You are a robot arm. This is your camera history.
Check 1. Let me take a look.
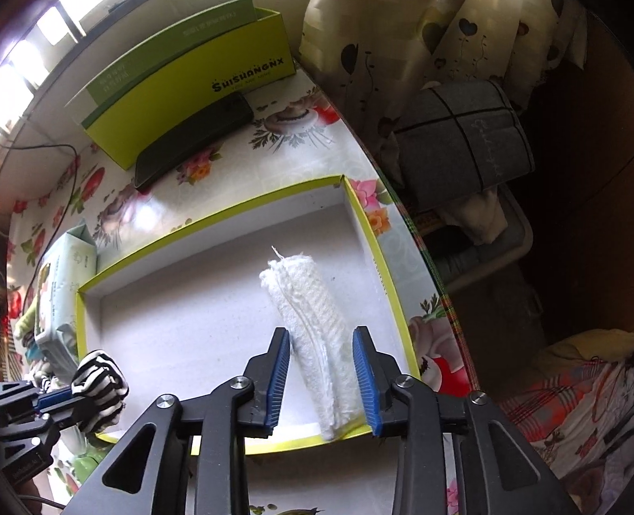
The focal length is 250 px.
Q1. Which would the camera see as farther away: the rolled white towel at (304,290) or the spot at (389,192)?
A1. The spot at (389,192)

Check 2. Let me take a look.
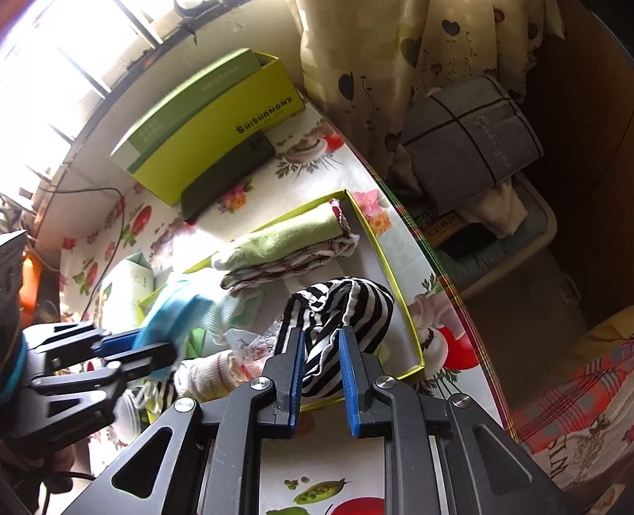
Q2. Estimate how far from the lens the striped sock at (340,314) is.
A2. Approximately 14.5 centimetres

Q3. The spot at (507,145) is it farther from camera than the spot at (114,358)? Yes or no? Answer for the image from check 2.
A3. Yes

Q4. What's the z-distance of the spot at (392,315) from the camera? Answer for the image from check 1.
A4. Approximately 13.6 centimetres

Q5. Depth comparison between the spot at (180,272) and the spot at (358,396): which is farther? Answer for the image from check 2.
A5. The spot at (180,272)

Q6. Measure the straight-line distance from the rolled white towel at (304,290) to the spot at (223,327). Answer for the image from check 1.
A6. Approximately 7.1 centimetres

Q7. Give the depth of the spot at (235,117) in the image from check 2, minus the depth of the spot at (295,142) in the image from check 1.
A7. 8.9 centimetres

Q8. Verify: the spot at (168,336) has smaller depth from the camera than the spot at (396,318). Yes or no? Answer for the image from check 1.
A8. No

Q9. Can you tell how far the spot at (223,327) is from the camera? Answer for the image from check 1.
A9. Approximately 16.7 centimetres

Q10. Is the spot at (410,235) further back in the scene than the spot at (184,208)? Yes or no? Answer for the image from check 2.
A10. No

